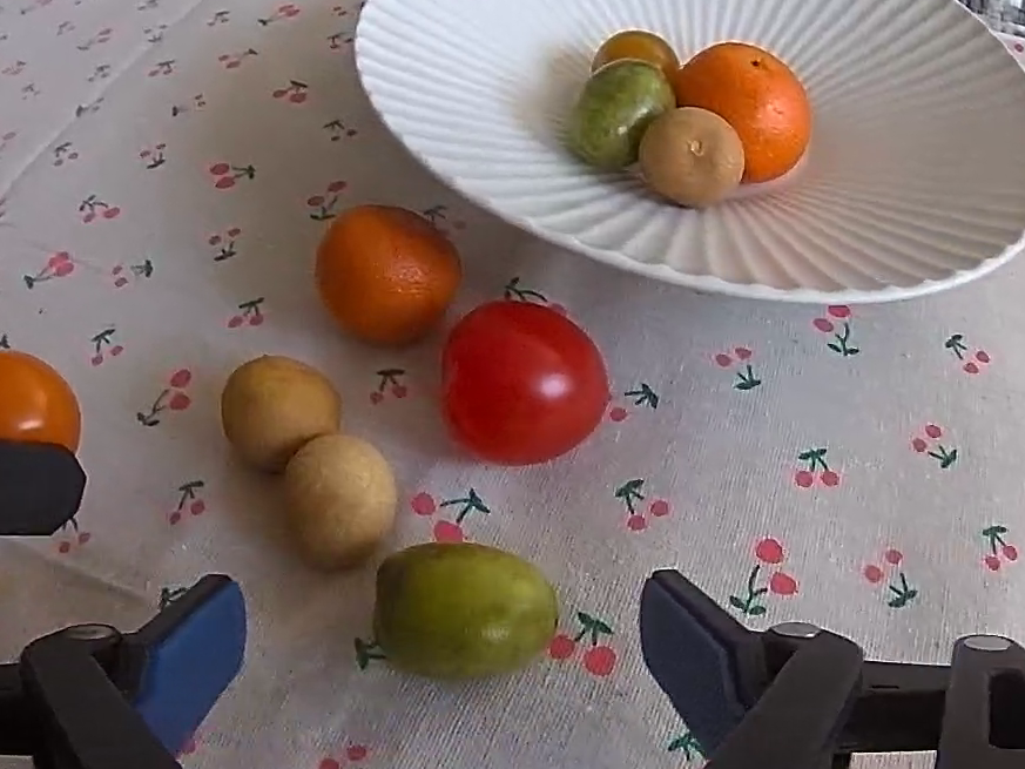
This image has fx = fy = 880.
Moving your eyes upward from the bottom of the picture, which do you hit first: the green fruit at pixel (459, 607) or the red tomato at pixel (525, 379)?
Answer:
The green fruit.
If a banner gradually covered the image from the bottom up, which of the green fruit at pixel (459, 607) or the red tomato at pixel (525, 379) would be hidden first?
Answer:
The green fruit.
